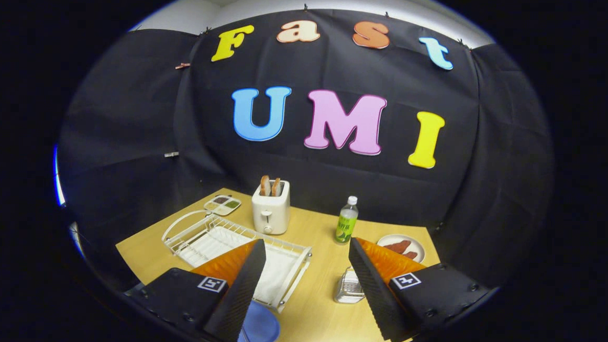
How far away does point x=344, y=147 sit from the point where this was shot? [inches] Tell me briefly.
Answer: The depth is 30 inches.
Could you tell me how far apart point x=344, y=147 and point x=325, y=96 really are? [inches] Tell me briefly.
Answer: They're about 11 inches apart.
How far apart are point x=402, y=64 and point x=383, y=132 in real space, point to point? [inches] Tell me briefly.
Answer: roughly 17 inches
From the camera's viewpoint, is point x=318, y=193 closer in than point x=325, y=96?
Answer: nope
